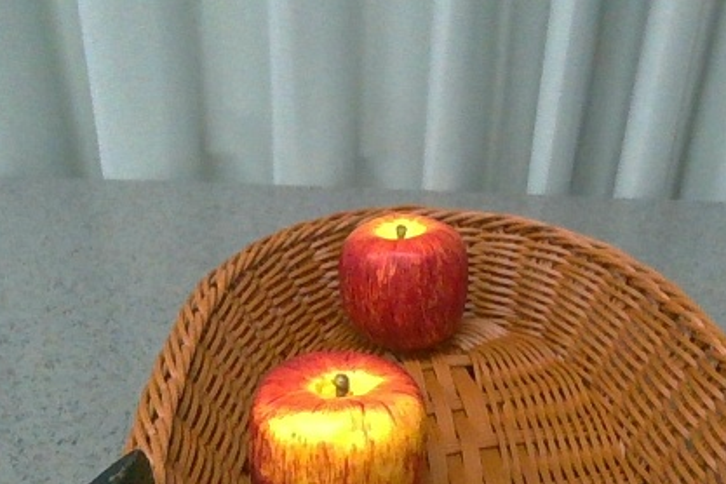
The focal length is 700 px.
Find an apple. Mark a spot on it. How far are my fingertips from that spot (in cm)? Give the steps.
Where the fingertips would meet: pixel (431, 461), depth ≈ 10.2 cm
Apple: pixel (338, 416), depth ≈ 23.9 cm
Forward = object depth - fingertip depth = 23.9 - 10.2 = 13.7 cm
Right of the fingertips ≈ -2.0 cm
Down from the fingertips ≈ 1.4 cm
Total distance = √(forward² + right² + down²) = √(13.7² + (-2.0)² + 1.4²) = 13.9 cm
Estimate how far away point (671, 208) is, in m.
0.630
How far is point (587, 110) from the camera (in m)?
0.642
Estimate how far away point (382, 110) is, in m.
0.661
